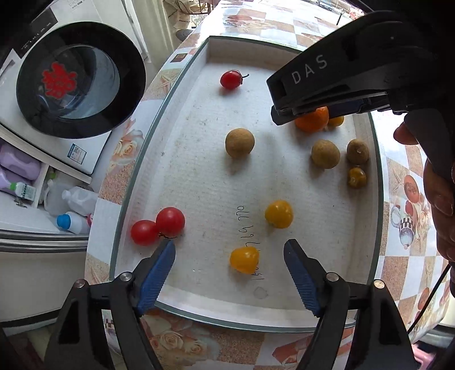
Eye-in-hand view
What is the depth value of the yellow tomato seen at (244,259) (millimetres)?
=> 116mm.
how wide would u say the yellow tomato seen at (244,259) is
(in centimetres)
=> 2.1cm.
